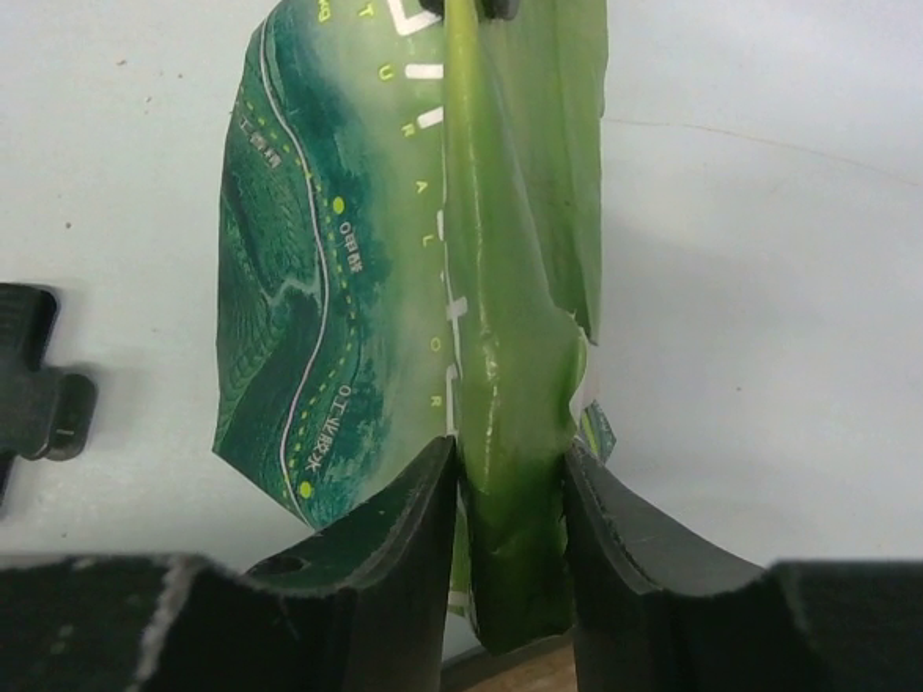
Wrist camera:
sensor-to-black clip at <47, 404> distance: 24.6 cm
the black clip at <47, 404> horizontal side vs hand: Left
